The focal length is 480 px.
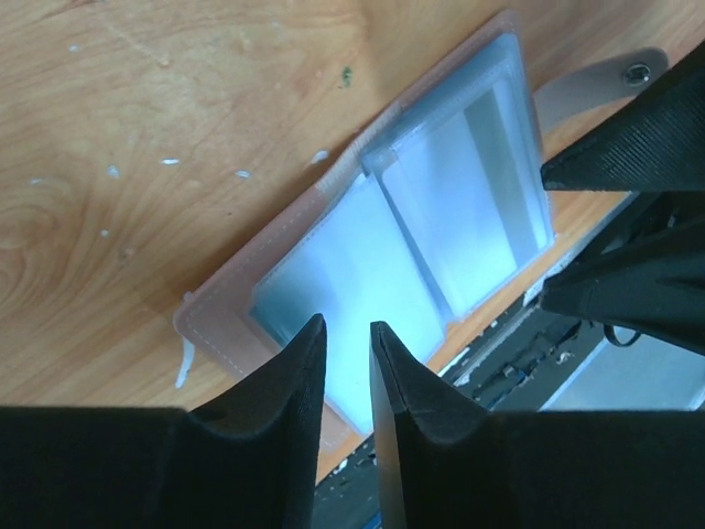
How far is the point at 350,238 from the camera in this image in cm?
16.3

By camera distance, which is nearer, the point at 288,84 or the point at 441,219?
the point at 288,84

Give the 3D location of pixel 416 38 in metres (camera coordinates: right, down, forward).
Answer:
(0.021, -0.074, 0.157)

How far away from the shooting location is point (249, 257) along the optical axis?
0.482 feet

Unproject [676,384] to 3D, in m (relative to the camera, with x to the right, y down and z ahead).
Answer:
(0.392, 0.144, 0.569)

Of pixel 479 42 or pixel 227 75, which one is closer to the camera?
pixel 227 75

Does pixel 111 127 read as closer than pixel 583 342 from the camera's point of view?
Yes

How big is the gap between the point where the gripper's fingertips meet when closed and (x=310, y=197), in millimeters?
43

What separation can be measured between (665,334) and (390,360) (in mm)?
97

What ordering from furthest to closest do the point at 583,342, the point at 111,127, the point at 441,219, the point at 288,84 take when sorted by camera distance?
the point at 583,342, the point at 441,219, the point at 288,84, the point at 111,127

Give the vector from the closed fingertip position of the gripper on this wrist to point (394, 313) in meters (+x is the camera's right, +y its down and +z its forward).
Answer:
(0.018, -0.001, 0.038)

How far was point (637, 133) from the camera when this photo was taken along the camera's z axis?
0.170 metres

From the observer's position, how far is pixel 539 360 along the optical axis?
0.300 m

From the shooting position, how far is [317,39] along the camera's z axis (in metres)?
0.137

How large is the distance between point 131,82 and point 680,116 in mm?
172

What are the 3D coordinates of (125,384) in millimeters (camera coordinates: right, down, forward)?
(-69, 36, 142)

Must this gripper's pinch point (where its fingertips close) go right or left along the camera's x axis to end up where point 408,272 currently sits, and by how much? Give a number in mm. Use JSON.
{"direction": "right", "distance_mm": 23}

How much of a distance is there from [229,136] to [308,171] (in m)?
0.029

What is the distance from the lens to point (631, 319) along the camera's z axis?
149 mm

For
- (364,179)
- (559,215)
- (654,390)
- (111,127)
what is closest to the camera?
(111,127)

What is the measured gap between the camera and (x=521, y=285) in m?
0.261

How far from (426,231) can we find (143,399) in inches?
4.44

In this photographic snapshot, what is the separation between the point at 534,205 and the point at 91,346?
173 millimetres

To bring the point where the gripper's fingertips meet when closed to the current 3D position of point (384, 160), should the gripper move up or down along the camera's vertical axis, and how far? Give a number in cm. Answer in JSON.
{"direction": "up", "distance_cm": 5.5}

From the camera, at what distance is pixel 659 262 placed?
0.130 meters

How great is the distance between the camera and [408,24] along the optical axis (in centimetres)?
15.3

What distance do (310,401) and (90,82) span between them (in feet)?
0.286
